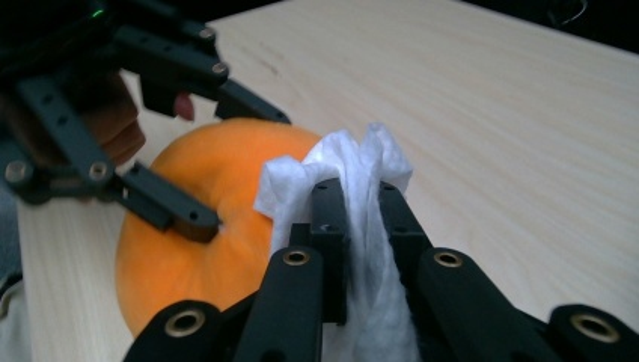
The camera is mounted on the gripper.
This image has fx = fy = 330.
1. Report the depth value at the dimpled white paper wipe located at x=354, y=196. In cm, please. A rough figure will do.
approximately 9 centimetres
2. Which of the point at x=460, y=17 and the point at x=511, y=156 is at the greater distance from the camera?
the point at x=460, y=17
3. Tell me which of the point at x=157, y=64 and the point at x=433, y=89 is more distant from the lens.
the point at x=433, y=89
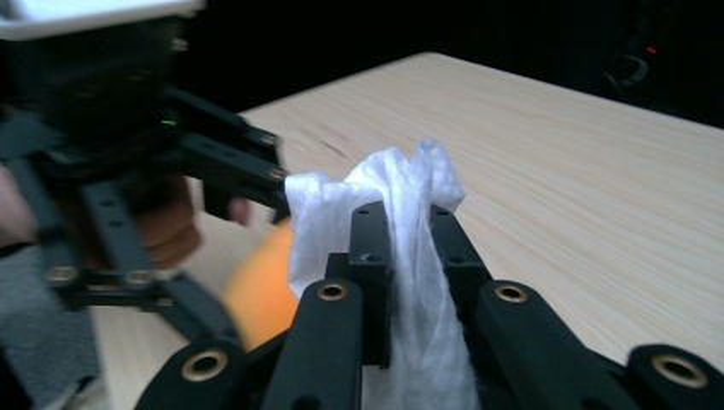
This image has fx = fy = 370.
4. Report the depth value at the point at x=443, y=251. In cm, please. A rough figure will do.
approximately 8 centimetres
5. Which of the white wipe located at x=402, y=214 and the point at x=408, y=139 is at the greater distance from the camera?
the point at x=408, y=139
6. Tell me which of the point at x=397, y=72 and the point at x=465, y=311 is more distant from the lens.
the point at x=397, y=72
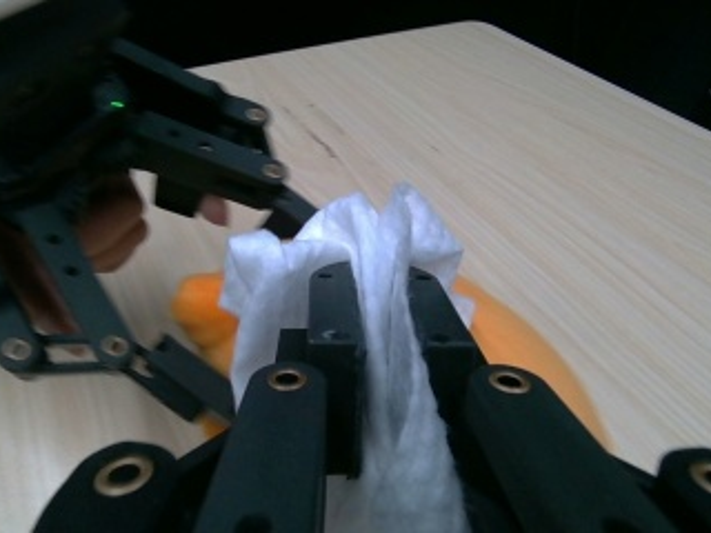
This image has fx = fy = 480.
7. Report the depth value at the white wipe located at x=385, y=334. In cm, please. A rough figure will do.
approximately 9 centimetres
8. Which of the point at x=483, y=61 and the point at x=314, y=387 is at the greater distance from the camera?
the point at x=483, y=61
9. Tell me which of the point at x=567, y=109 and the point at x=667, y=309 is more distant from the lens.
the point at x=567, y=109
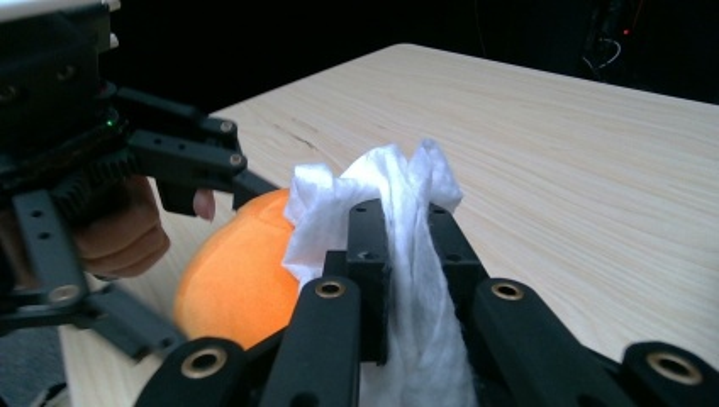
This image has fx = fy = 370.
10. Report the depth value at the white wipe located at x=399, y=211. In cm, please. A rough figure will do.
approximately 10 centimetres
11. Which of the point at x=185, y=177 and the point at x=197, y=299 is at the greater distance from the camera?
the point at x=185, y=177
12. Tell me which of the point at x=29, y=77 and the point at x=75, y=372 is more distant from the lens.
the point at x=75, y=372
